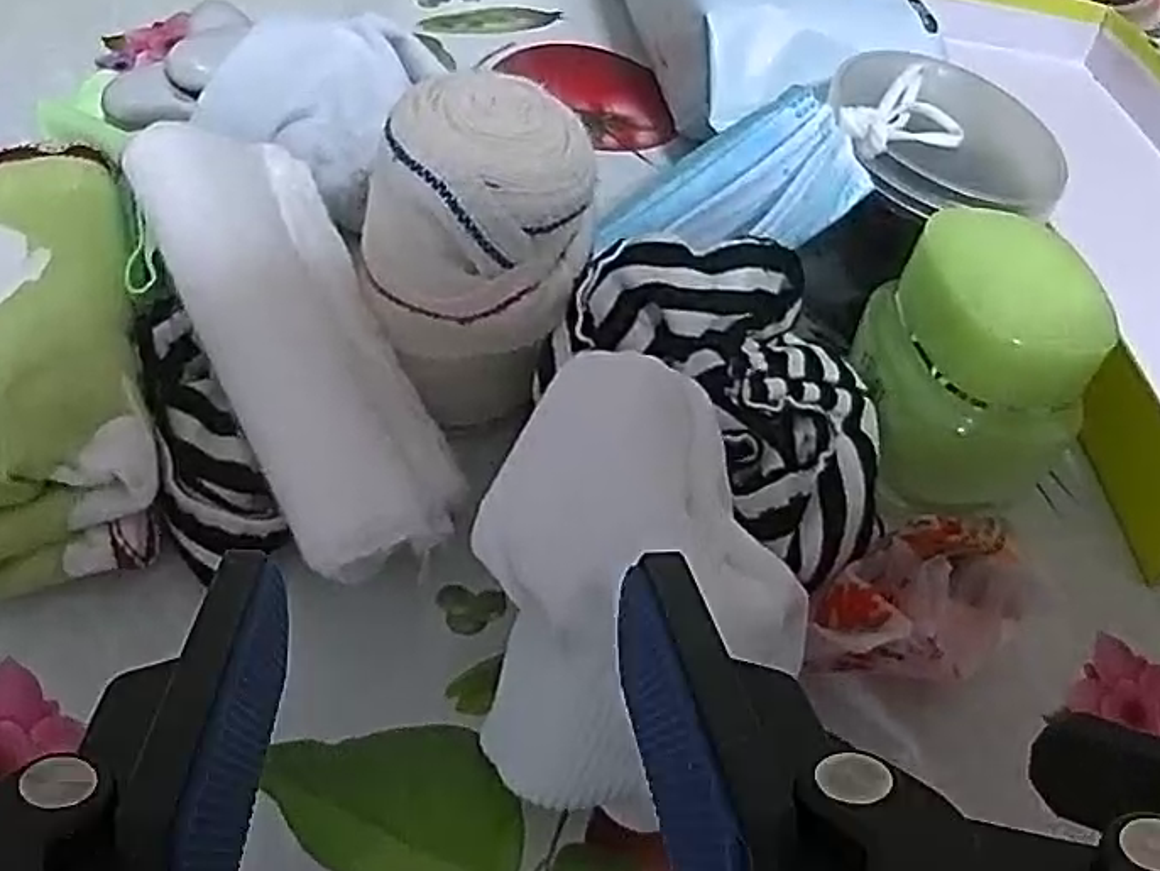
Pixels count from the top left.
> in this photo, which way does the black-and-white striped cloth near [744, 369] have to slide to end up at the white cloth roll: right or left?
left
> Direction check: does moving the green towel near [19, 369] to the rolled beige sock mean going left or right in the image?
right
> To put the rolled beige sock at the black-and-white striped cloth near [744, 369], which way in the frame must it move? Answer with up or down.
down
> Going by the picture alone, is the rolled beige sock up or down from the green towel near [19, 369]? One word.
up
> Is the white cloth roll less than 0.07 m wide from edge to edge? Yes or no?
yes
